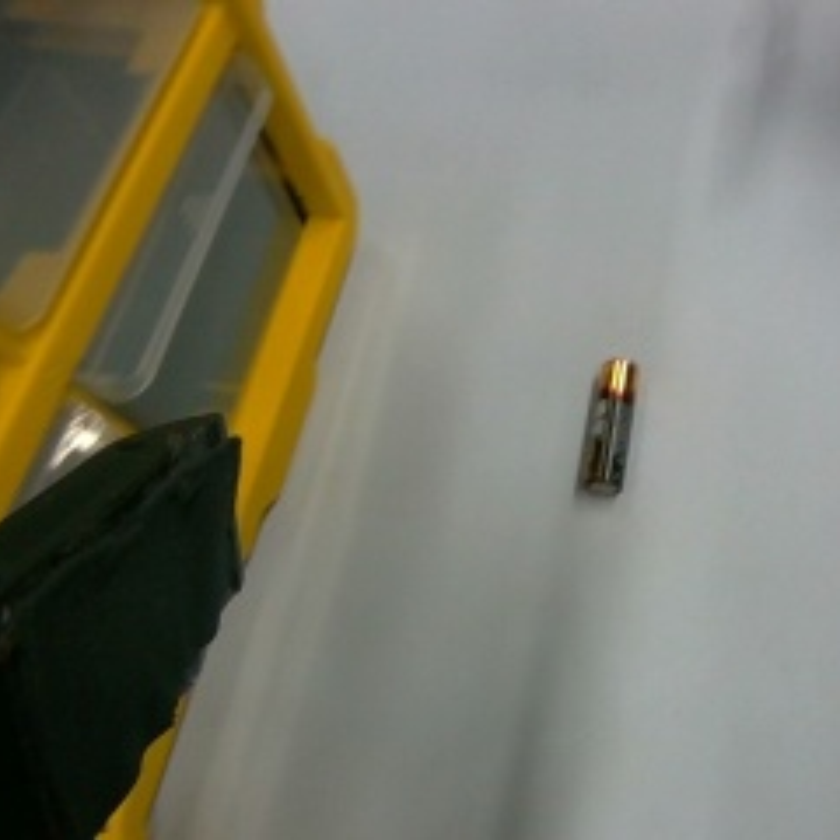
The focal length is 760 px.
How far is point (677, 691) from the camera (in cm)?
24.3
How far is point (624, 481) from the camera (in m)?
0.27
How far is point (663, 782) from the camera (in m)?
0.23
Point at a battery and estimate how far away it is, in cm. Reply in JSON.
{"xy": [614, 397], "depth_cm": 27.7}
